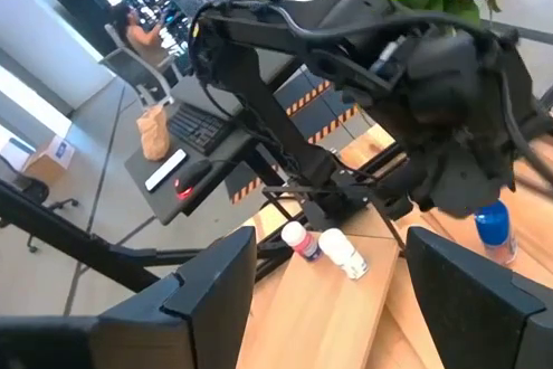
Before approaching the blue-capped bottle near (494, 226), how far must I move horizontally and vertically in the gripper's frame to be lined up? right: 23.7 cm; down: 16.6 cm
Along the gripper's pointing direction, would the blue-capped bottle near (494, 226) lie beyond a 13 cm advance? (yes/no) yes
